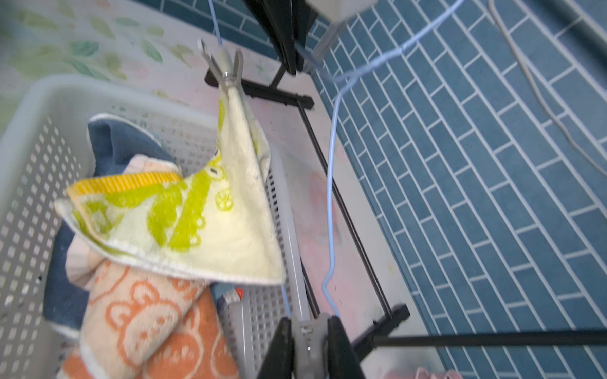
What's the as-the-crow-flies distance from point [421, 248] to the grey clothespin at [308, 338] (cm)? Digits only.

62

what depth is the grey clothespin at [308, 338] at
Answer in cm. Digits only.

8

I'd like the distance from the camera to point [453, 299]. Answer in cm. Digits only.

54

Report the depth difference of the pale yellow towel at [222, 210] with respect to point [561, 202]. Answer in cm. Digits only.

-16

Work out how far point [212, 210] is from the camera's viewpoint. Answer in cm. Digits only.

26

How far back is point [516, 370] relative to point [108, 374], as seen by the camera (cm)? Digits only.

29

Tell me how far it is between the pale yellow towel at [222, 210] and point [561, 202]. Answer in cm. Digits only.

59

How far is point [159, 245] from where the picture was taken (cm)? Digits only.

21

